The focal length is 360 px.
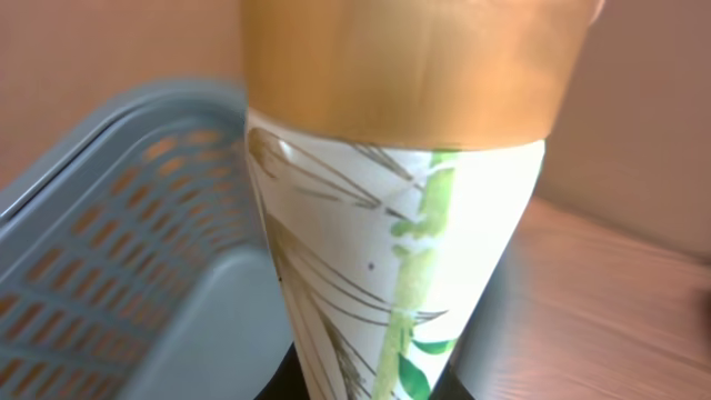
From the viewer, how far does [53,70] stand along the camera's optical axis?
64.1cm

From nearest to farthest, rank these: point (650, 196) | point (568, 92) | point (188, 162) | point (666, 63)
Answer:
point (188, 162) < point (666, 63) < point (568, 92) < point (650, 196)

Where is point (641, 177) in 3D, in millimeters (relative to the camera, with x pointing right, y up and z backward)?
(398, 34, -499)

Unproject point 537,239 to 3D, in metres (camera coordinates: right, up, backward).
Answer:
(0.284, -0.060, -0.566)

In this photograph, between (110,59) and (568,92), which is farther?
(110,59)

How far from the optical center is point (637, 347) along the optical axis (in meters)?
0.498

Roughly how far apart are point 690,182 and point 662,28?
237 millimetres

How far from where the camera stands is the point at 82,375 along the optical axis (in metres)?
0.317

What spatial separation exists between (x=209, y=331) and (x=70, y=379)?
0.450 ft

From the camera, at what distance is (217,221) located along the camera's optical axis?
40.6 cm

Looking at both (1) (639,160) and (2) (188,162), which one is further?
(1) (639,160)

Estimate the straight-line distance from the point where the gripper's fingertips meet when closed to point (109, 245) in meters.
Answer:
0.284

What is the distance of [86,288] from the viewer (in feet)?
0.948

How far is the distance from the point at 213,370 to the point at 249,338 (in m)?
0.049

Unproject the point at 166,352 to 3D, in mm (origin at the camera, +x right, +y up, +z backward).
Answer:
(-217, -172, -406)

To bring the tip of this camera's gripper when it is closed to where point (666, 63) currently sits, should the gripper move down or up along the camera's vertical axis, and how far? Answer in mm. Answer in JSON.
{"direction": "up", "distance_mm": 179}

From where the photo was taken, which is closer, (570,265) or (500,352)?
(500,352)

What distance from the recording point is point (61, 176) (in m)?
0.240

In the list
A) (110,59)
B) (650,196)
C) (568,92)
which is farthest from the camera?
(110,59)

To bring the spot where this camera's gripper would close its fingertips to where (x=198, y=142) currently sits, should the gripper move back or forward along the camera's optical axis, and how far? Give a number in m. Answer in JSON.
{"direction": "forward", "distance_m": 0.223}

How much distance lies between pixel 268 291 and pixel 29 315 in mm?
236

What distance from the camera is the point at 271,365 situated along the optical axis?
41.3 cm

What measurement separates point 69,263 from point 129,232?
50 mm

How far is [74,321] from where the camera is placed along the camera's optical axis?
11.41 inches

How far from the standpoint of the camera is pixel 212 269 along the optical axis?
0.452 m

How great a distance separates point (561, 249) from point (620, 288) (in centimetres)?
9.8

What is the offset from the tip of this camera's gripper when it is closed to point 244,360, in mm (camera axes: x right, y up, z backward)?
(-128, -149, -317)
